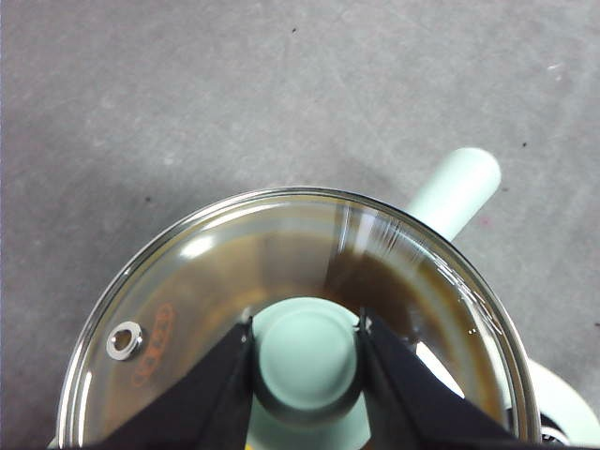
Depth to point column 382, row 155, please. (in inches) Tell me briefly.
Point column 382, row 155 appears at a camera distance of 15 inches.
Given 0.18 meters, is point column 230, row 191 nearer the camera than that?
no
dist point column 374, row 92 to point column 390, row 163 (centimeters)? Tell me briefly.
Measured in 3D, the distance from point column 374, row 92 to point column 390, row 163 is 8 centimeters.
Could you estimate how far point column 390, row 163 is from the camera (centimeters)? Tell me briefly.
The distance from the camera to point column 390, row 163 is 37 centimeters.
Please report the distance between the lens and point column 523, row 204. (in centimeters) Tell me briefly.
The distance between the lens and point column 523, row 204 is 36 centimeters.
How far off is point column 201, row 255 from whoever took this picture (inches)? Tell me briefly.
In this image, the depth of point column 201, row 255 is roughly 7 inches.
